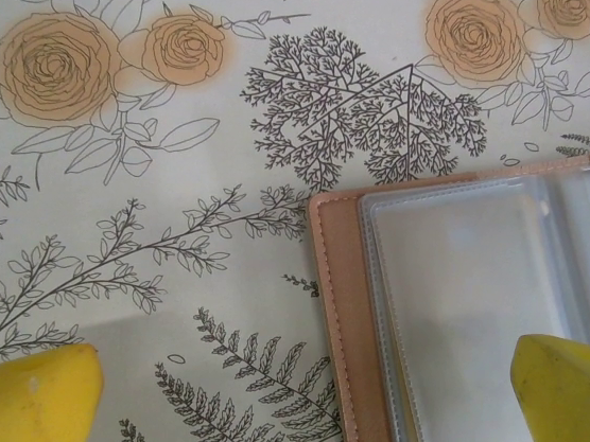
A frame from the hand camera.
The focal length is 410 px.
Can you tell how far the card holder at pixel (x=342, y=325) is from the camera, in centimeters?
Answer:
12.9 centimeters.
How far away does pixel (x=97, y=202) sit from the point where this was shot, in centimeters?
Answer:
12.9 centimeters.
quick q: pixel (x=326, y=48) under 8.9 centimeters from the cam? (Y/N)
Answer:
N.
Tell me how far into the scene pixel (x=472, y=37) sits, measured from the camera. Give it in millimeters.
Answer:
150 millimeters.
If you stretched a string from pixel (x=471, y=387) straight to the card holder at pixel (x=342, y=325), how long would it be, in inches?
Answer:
1.7 inches.
